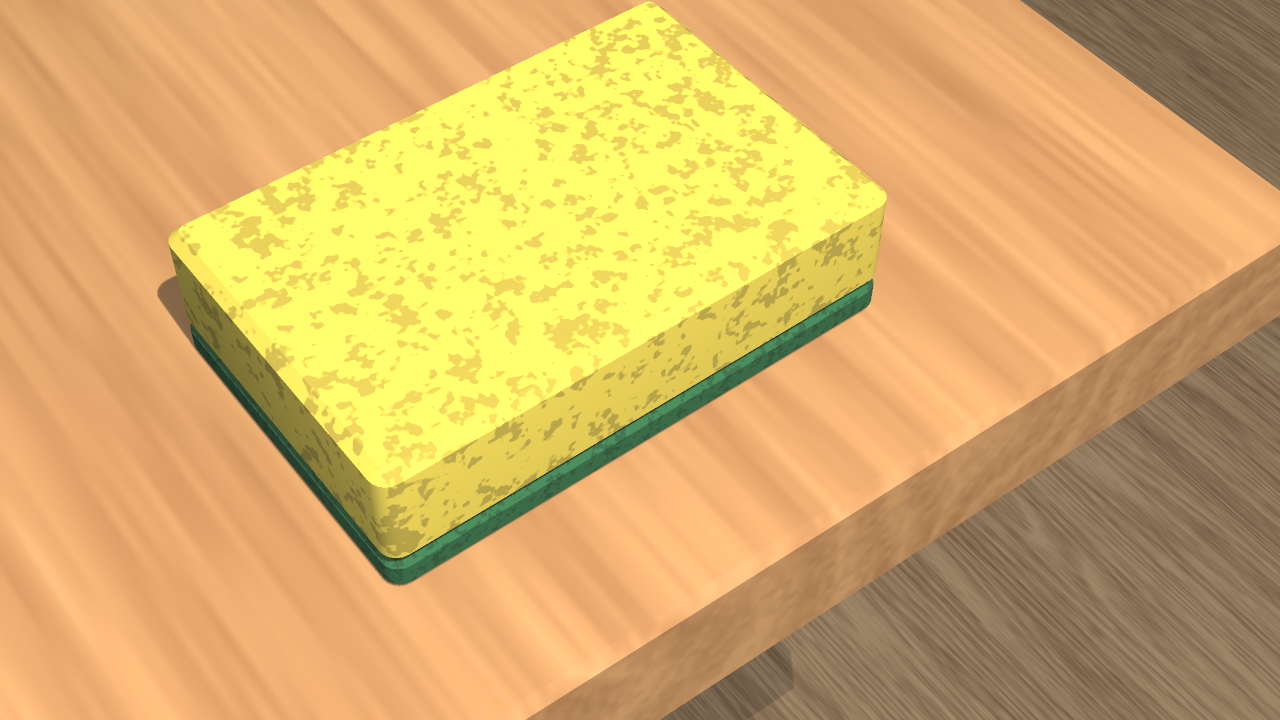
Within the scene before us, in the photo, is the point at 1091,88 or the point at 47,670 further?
the point at 1091,88

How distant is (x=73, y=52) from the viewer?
37.2cm

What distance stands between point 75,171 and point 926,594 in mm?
989

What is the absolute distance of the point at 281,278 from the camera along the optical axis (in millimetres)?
295

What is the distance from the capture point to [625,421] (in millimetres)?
301

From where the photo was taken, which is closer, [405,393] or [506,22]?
[405,393]

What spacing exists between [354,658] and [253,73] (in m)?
0.137

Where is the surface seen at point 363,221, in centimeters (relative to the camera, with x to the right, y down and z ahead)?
(-4.5, -2.2, 30.3)

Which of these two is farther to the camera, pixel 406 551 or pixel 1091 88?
pixel 1091 88

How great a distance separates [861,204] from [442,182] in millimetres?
69

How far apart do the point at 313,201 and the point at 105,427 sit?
5.1 cm

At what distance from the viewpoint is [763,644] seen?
0.314 meters

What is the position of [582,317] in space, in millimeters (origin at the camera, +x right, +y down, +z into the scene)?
(-9, -7, 290)

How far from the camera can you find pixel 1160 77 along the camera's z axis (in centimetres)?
162.2

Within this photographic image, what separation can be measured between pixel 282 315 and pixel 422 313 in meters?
0.021

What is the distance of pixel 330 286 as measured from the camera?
29.4 centimetres

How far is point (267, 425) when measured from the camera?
0.305 m

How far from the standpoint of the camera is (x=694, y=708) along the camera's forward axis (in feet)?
3.981

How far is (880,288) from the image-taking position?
1.092ft

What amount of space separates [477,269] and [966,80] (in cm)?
12.2

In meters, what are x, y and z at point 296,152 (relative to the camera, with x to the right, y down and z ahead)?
(-0.065, -0.039, 0.354)
